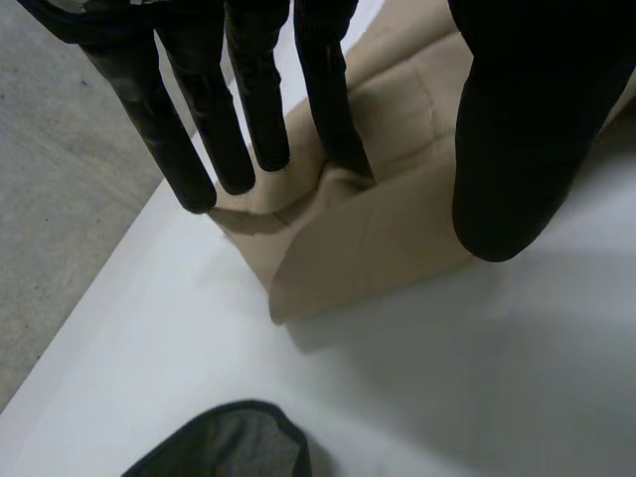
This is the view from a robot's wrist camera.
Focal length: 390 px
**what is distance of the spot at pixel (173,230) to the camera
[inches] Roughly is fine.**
16 inches

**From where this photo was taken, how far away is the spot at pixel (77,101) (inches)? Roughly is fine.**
20 inches

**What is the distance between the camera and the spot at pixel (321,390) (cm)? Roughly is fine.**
15 centimetres

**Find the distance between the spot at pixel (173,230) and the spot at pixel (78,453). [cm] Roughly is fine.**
21 centimetres

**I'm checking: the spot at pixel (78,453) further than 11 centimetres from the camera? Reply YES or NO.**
YES

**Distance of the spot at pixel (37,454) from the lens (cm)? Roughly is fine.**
32 centimetres

